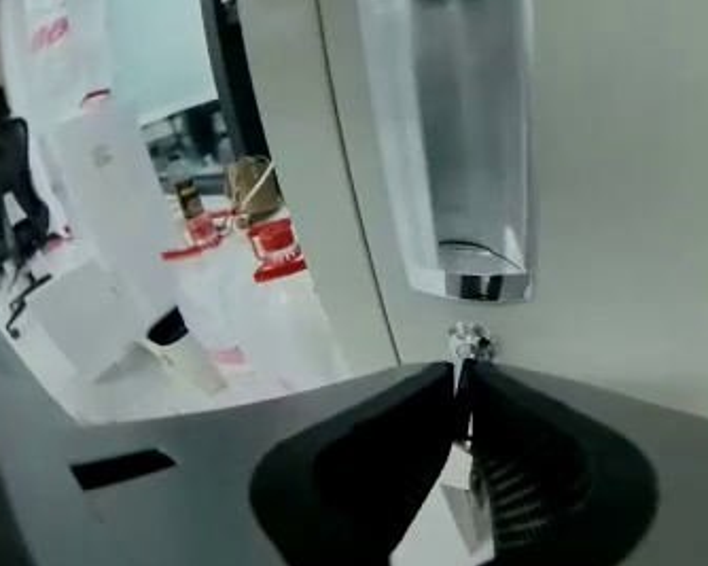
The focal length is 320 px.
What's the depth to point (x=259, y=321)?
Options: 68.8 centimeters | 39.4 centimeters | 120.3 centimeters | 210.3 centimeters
68.8 centimeters
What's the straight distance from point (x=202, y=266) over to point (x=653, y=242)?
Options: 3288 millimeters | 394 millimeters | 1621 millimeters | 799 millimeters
799 millimeters
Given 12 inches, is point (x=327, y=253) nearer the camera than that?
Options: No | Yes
Yes
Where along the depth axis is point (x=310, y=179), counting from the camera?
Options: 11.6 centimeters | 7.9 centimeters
11.6 centimeters
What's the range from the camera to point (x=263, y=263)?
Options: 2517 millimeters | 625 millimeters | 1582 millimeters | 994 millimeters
625 millimeters
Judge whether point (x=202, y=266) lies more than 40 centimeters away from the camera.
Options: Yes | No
Yes
